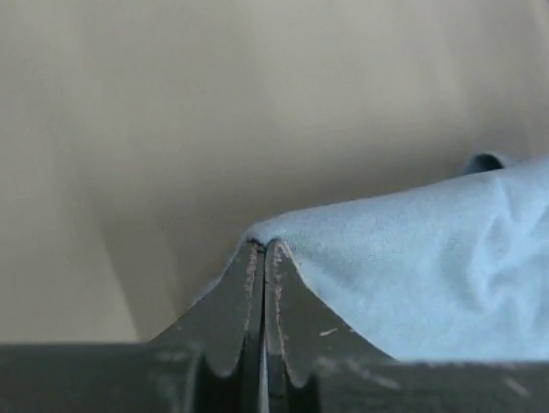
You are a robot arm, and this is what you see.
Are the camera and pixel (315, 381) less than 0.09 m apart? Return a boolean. True
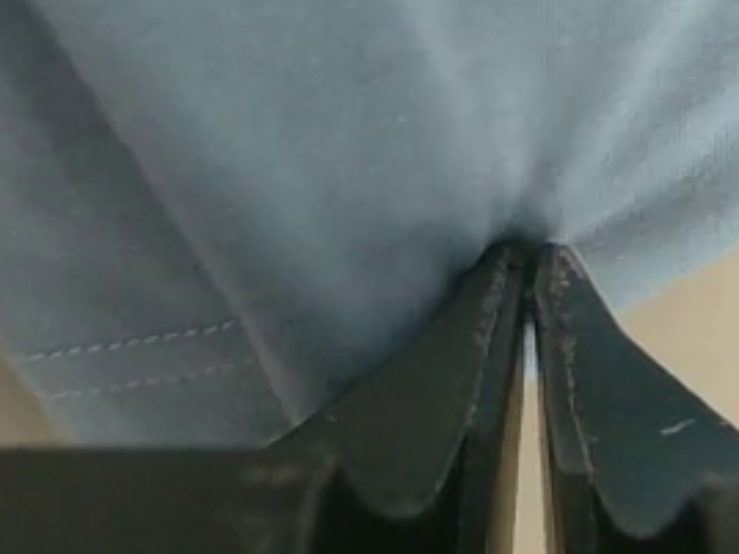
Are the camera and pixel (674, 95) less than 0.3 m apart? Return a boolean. True
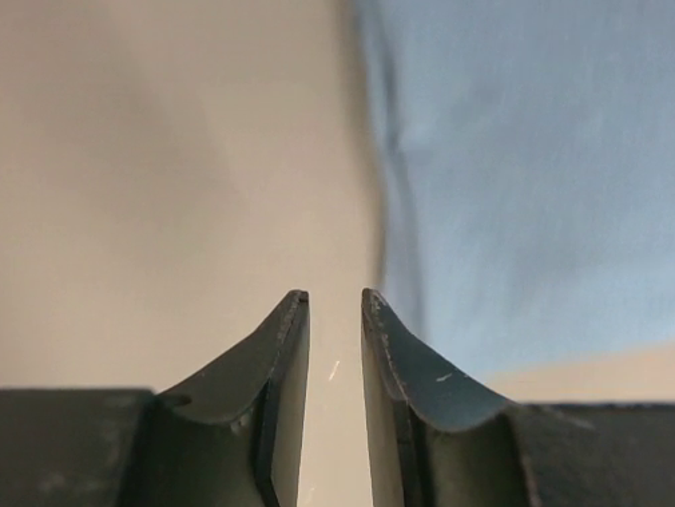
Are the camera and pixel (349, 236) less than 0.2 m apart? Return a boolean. False
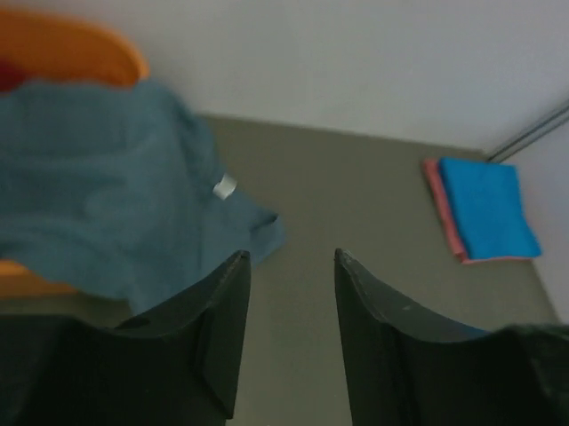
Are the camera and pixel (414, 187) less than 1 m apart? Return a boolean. True
